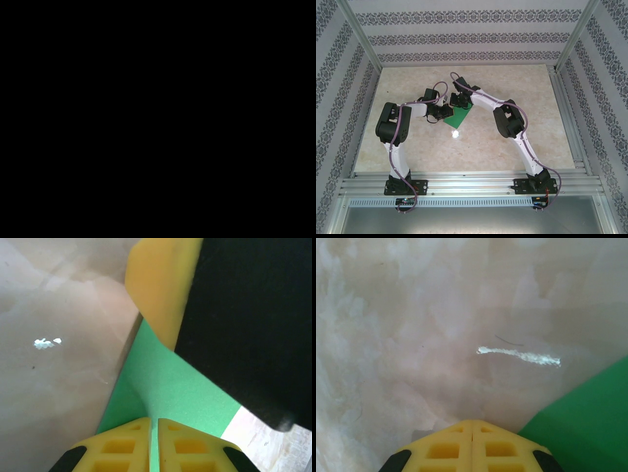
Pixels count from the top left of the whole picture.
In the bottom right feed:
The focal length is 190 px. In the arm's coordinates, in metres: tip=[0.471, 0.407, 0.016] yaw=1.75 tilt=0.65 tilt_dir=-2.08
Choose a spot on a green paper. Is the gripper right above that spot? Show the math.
Green paper: at (589, 418)
Spot straight below the gripper: (477, 426)
Offset right in the image ~ 0.048 m
Offset up in the image ~ 0.013 m
Image right, in the arm's axes = (cos(yaw), sin(yaw)) = (cos(1.75), sin(1.75)) = (-0.178, 0.984)
Image up, in the arm's axes = (-sin(yaw), cos(yaw)) = (-0.984, -0.178)
Move = offset right * image right + offset up * image up = 0.048 * (-0.178, 0.984) + 0.013 * (-0.984, -0.178) = (-0.021, 0.045) m
Goal = tip + move = (0.471, 0.407) + (-0.021, 0.045) = (0.450, 0.452) m
Length of the move = sqrt((-0.021)**2 + 0.045**2) = 0.050 m
Lined up (within 0.02 m)? 0.050 >= 0.02, so no
